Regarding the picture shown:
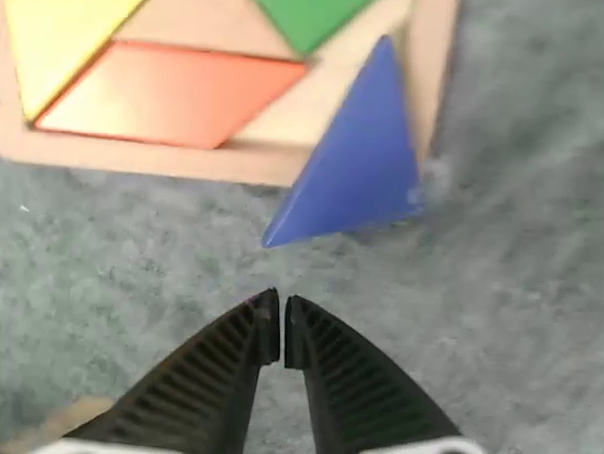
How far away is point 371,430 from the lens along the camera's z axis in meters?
0.08

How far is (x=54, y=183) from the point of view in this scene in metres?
0.15

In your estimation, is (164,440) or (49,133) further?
(49,133)

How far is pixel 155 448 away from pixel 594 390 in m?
0.17

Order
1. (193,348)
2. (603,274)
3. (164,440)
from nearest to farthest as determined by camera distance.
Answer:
(164,440) → (193,348) → (603,274)

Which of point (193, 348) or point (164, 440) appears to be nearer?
point (164, 440)

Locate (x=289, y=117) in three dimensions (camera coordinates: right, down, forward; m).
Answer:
(-0.004, -0.032, 0.137)

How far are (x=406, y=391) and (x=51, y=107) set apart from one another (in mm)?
123

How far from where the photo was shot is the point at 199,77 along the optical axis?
5.19 inches

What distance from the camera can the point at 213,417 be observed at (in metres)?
0.08

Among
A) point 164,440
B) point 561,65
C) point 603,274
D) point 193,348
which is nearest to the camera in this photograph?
point 164,440

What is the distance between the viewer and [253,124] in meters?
0.14

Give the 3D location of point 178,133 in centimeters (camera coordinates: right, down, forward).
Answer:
(-3.7, -2.8, 13.9)

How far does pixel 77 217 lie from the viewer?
0.508ft

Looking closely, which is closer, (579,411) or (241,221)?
(241,221)

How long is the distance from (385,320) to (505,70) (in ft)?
0.30

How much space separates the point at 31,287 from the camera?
16.7cm

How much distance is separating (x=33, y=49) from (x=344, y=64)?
0.09 metres

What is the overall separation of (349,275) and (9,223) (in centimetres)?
11.5

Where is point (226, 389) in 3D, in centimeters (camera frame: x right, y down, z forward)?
(-1.5, 3.2, 9.2)

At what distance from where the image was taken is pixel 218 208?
0.15 meters

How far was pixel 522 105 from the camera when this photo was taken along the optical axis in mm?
136
